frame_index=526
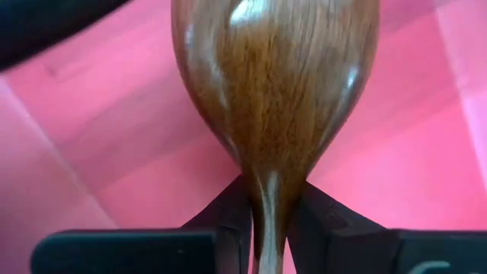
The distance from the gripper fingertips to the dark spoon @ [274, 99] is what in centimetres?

Approx. 5.0 cm

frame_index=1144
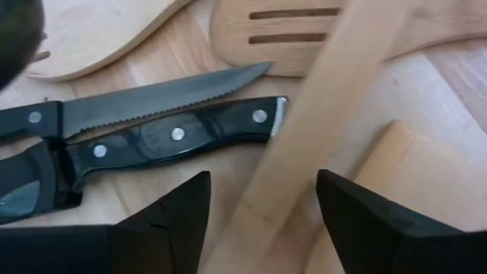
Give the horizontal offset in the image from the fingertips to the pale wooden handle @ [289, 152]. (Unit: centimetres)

Right 0.9 cm

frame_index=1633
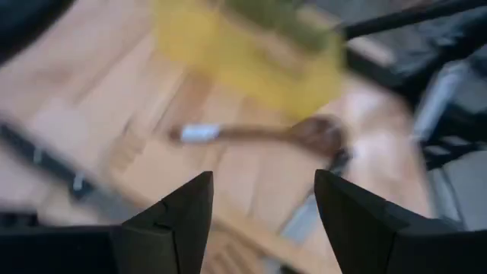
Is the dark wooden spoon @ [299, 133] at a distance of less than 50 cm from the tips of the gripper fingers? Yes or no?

Yes

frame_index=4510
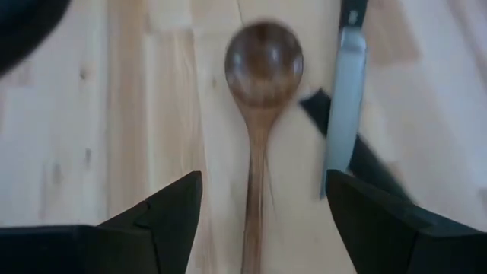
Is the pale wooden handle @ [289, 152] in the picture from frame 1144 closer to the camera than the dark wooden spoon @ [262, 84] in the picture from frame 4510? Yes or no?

Yes

